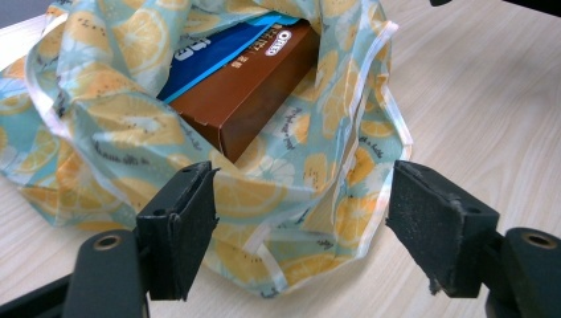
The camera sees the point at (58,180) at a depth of 0.153 m.
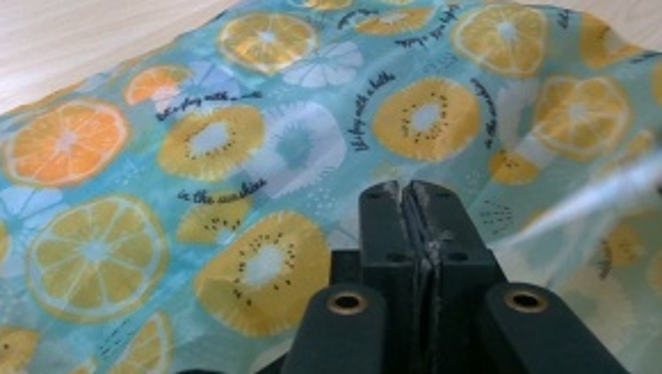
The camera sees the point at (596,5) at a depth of 0.391 m.
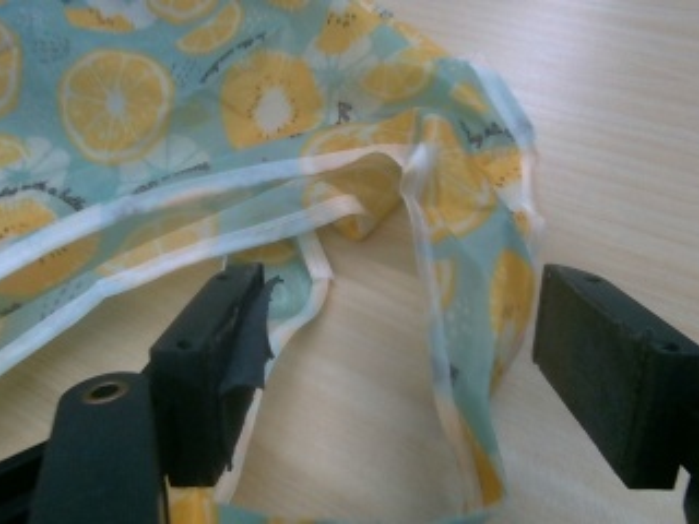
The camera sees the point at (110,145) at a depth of 0.214 m.
